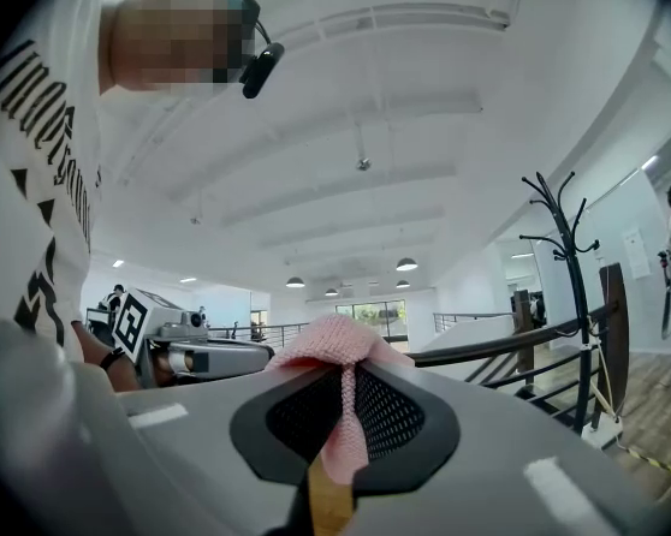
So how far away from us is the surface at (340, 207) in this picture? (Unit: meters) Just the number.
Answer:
4.03
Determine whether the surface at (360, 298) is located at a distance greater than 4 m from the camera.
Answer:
Yep
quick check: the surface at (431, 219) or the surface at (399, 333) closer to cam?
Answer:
surface at (431, 219)
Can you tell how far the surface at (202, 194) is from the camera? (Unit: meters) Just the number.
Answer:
3.17
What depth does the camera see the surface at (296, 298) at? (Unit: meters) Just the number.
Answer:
7.07
